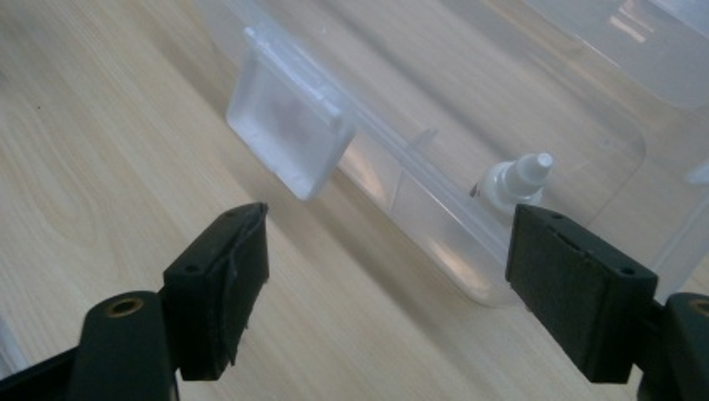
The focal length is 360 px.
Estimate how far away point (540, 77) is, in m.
0.271
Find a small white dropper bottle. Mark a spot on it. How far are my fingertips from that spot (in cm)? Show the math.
Where the fingertips would meet: at (382, 221), depth ≈ 11.2 cm
Small white dropper bottle: at (519, 177), depth ≈ 16.4 cm
Forward = object depth - fingertip depth = 16.4 - 11.2 = 5.2 cm
Right of the fingertips ≈ 6.6 cm
Down from the fingertips ≈ -1.7 cm
Straight-line distance = sqrt(forward^2 + right^2 + down^2) = sqrt(5.2^2 + 6.6^2 + (-1.7)^2) = 8.6 cm
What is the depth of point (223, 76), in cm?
26.8
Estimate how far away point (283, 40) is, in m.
0.158
